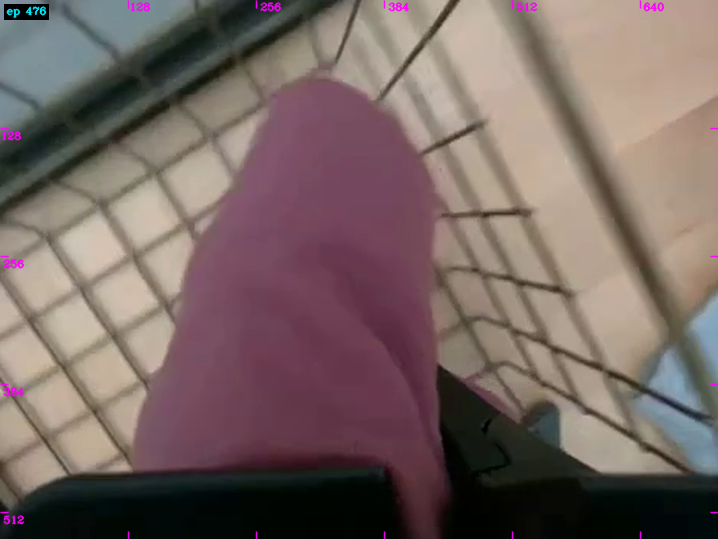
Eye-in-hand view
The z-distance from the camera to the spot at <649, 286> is 0.224 m.
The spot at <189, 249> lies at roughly 0.218 m from the camera.
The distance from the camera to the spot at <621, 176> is 0.218 m.
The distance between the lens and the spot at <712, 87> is 0.213 m.
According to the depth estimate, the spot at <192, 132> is 0.212 m from the camera.
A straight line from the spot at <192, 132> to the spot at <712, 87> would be 0.220 m long.
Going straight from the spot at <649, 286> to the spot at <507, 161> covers 0.085 m.
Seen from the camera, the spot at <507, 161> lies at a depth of 0.216 m.
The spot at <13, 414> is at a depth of 0.228 m.
